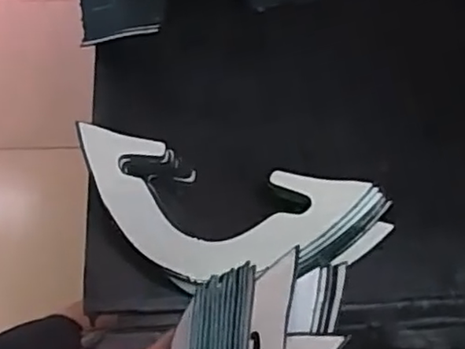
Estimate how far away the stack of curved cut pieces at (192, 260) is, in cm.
53.6
